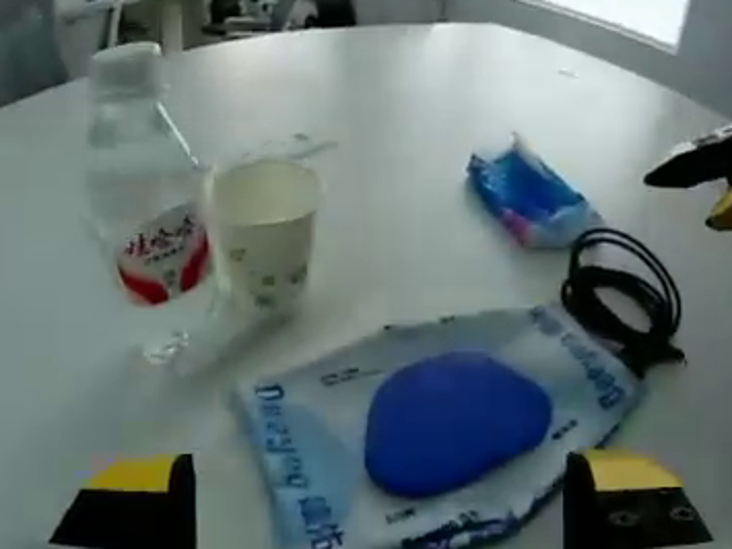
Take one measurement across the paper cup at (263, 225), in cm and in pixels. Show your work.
Actual size ≈ 9.2 cm
Edges: (263, 159), (263, 312)
Size in pixels = 312 − 159 = 153 px
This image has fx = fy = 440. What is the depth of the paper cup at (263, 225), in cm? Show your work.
Depth = focal length × actual size / size in pixels = 440 × 9.2 / 153 = 26.5 cm
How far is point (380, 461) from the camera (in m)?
0.190
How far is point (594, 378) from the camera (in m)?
0.238
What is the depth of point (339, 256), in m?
0.314
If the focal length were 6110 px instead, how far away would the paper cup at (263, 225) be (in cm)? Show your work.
Depth = focal length × actual size / size in pixels = 6110 × 9.2 / 153 = 367.4 cm
